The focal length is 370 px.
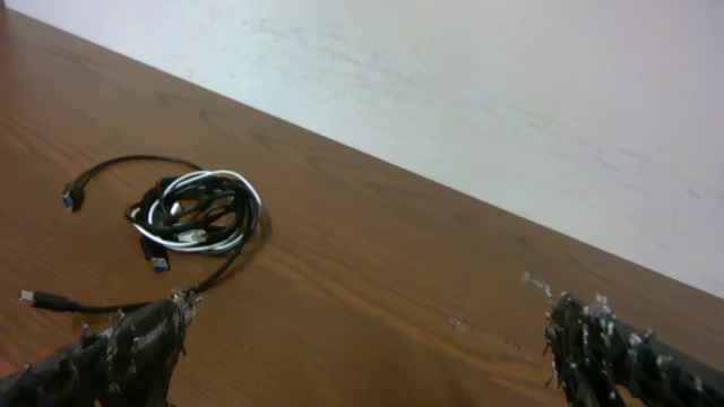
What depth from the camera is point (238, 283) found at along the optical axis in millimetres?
320

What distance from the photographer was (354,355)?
290 millimetres

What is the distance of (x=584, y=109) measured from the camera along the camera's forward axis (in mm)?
510

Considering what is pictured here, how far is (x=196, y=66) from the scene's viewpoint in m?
0.69

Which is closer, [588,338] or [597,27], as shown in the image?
[588,338]

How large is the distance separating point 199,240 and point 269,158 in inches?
8.88

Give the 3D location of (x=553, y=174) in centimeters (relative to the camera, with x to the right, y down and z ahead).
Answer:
(29.8, -4.2, 55.9)

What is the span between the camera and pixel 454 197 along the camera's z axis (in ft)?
1.94

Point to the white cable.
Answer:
(252,192)

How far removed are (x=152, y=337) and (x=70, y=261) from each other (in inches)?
10.85

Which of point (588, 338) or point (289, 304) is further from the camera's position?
point (289, 304)

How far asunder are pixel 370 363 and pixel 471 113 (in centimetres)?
41.4

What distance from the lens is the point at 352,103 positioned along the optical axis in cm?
61.8

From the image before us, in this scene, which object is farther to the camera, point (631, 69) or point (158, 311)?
point (631, 69)

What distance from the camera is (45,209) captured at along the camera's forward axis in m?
0.33

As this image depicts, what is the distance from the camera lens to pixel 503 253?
486 millimetres

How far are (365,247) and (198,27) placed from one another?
52.8cm

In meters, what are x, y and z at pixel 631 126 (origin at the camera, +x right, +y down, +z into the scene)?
(0.376, -0.104, 0.500)
